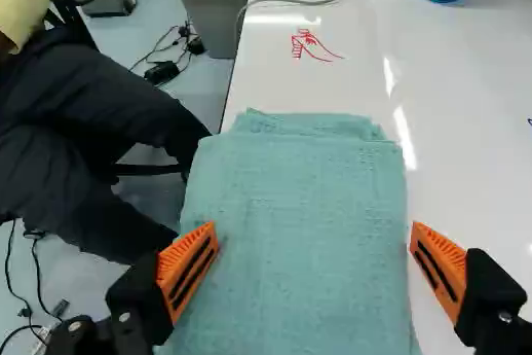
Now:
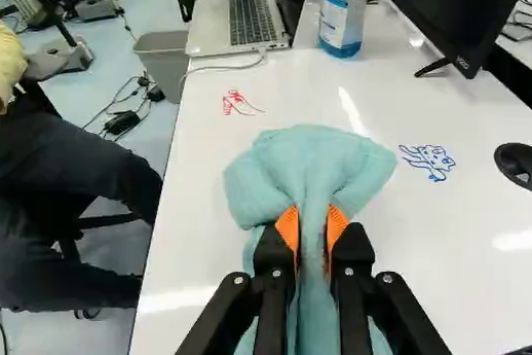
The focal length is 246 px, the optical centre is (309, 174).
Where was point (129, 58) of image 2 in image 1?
[172, 5]
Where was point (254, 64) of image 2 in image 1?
[329, 0]
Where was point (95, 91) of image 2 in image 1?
[136, 37]
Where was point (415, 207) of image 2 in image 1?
out of view
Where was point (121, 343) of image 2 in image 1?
hidden
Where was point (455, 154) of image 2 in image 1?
out of view
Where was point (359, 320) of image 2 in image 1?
on the gripper
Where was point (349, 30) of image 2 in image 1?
out of view
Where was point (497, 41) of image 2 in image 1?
out of view
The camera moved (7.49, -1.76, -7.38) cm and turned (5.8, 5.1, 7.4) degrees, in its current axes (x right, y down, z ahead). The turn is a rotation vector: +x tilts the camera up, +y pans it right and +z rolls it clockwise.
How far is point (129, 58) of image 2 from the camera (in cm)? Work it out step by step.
Same point in image 1: (172, 5)
Lens distortion: small
Corrected for the turn = (172, 5) rotated by (-5.8, -5.1, -7.4) degrees = (132, 51)
Shift in y = 51 - 58 = -7 px, too small to triangulate
Depth by eye: about 206.1 cm
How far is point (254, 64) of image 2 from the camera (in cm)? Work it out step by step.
Same point in image 1: (329, 0)
Lens distortion: small
Corrected for the turn = (329, 0) rotated by (-5.8, -5.1, -7.4) degrees = (287, 35)
Shift in x = 287 - 254 = 33 px
Pixels from centre = 287 - 309 = -22 px
Depth = (focal length * move right - pixels from centre * move ahead) / shift = (246 * 7.49 - (-22) * (-7.38)) / 33 = (1842.54 - 162.36) / 33 = 1680.18 / 33 = 50.9 cm
